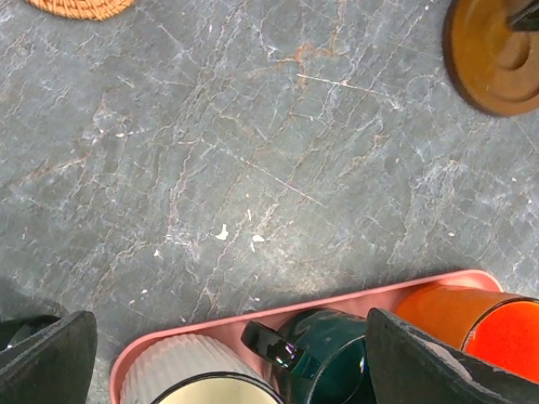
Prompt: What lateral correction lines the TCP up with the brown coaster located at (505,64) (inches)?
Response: 8.3 inches right.

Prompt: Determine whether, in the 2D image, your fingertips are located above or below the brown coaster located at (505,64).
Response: Below.

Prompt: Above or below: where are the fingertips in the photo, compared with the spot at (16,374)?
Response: Above.

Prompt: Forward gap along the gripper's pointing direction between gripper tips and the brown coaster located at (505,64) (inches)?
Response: 10.3 inches.

